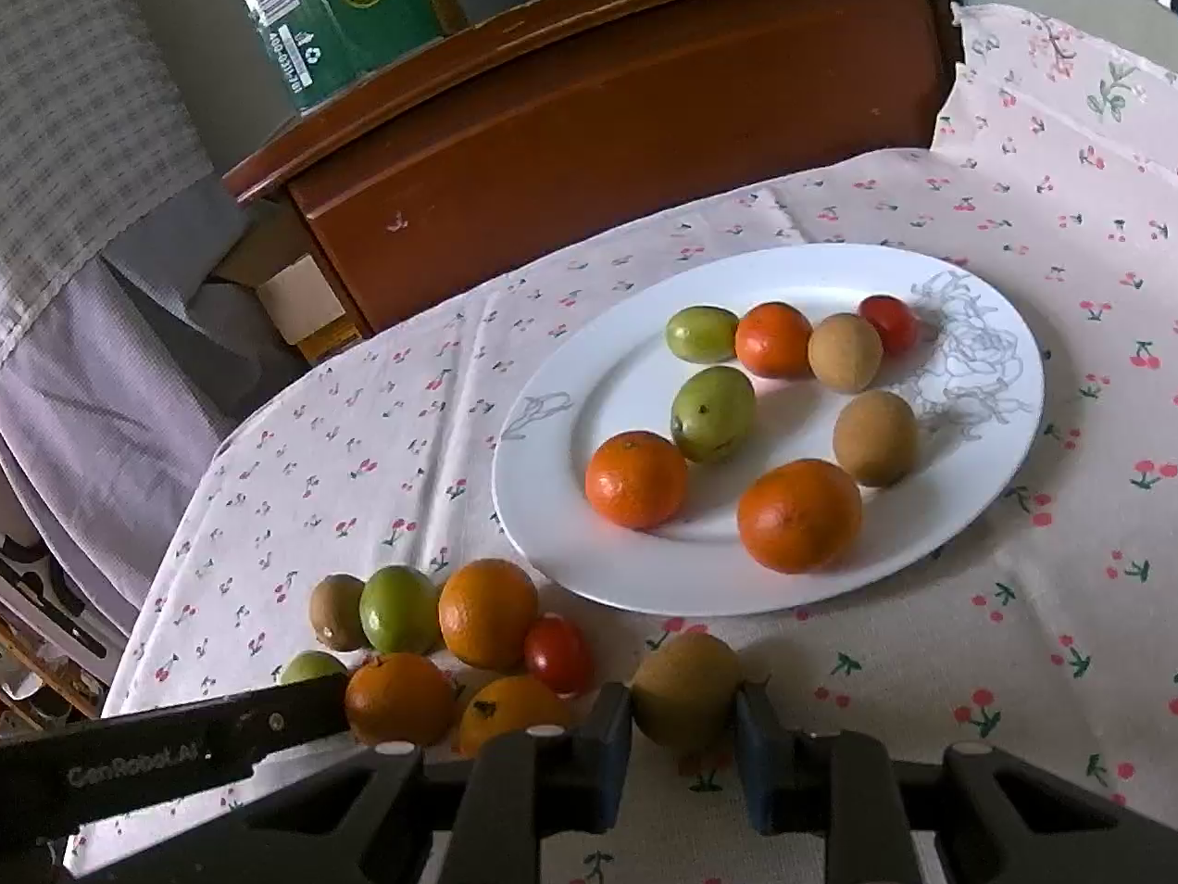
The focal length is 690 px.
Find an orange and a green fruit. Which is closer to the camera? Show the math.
Orange: pixel (804, 511), depth ≈ 16.7 cm
Green fruit: pixel (716, 402), depth ≈ 22.1 cm
Compare the depths: 16.7 < 22.1
Answer: orange
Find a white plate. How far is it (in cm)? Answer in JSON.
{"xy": [973, 377], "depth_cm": 21.3}
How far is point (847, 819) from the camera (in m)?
0.07
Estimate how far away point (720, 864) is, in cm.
14.6
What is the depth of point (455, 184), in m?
0.38
